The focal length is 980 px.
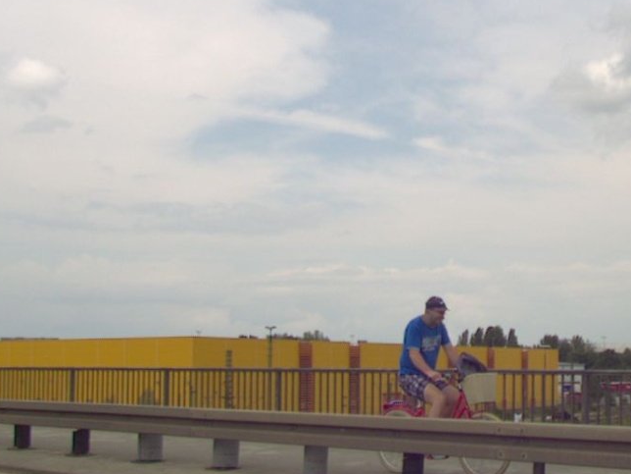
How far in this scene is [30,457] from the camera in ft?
27.1

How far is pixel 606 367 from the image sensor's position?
33.4 ft

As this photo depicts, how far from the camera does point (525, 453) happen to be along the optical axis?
291 inches

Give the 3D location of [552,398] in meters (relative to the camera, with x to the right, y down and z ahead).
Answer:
(2.64, 1.75, 10.59)

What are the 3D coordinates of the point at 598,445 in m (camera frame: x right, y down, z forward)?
(2.11, 1.50, 6.99)

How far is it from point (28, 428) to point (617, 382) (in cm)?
602

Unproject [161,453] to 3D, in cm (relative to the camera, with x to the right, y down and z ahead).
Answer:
(-174, 243, 1139)

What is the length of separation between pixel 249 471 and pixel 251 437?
61 centimetres

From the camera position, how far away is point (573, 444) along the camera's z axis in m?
7.17

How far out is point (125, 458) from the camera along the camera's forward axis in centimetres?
1169

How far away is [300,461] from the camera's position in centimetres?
1100

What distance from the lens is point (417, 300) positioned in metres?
9.84

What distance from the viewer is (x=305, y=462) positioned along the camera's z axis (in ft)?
31.3

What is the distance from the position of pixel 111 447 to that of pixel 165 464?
8.18 feet

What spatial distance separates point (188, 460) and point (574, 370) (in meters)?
4.48

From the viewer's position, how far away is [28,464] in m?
8.18
